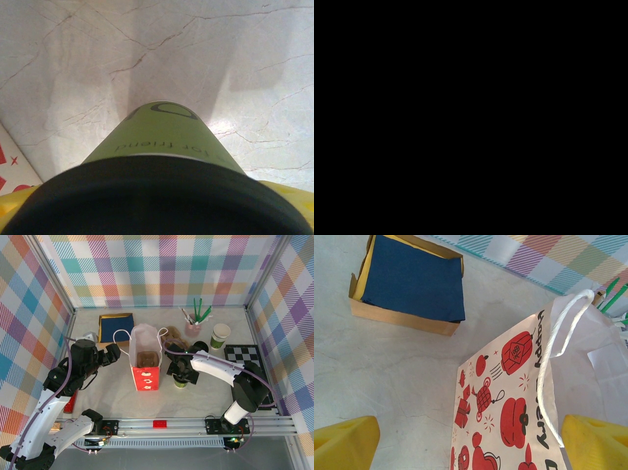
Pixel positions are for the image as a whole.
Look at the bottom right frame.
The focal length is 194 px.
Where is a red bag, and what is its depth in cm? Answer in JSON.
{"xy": [510, 406], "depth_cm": 23.4}
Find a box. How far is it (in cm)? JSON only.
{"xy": [398, 317], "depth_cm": 37.2}
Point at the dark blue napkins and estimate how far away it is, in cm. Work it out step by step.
Position in the image: (412, 281)
Opposite edges: (369, 268), (462, 290)
Size in pixels = √((462 − 369)² + (290 − 268)²) = 96 px
Physical size ≈ 19.7 cm
Distance = focal length × physical size / size in pixels = 194 × 19.7 / 96 = 39.8 cm
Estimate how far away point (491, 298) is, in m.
0.547
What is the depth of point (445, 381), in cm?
39.9
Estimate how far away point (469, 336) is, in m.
0.466
